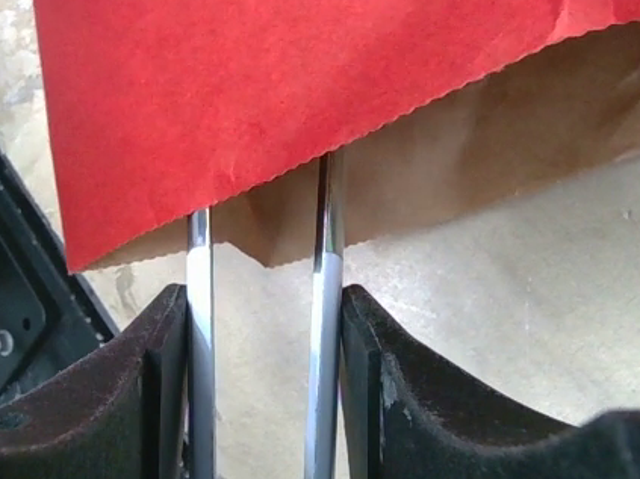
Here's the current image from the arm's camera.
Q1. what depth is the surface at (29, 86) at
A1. 32.9 cm.

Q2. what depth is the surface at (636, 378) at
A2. 19.6 cm.

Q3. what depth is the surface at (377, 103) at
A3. 12.7 cm.

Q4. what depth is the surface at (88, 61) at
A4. 15.7 cm.

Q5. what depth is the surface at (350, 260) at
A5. 24.0 cm.

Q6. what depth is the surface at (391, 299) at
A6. 23.3 cm.

